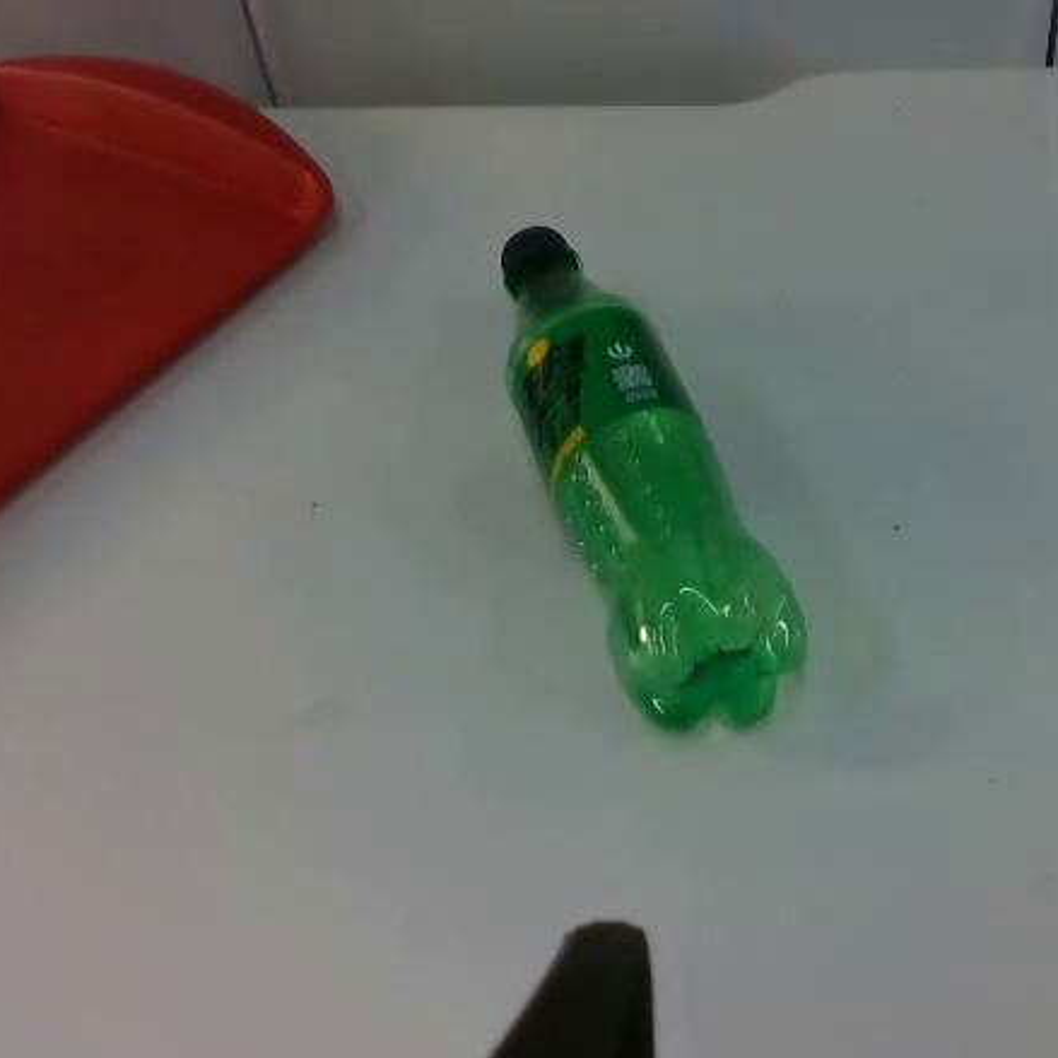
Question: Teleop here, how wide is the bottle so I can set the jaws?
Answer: 6cm

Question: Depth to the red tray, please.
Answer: 68cm

